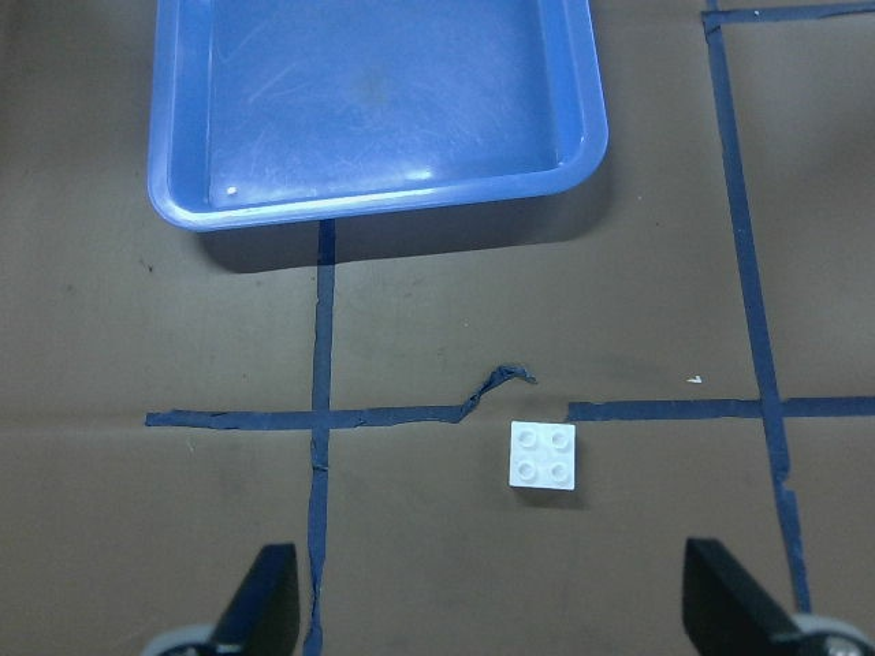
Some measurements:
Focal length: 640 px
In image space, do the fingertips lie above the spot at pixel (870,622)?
Yes
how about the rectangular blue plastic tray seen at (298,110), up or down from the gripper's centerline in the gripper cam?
Up
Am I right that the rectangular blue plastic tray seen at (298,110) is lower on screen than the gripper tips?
No
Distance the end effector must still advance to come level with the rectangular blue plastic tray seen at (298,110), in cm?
26.4 centimetres
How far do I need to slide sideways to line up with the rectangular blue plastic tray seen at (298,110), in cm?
10.3 centimetres to the left
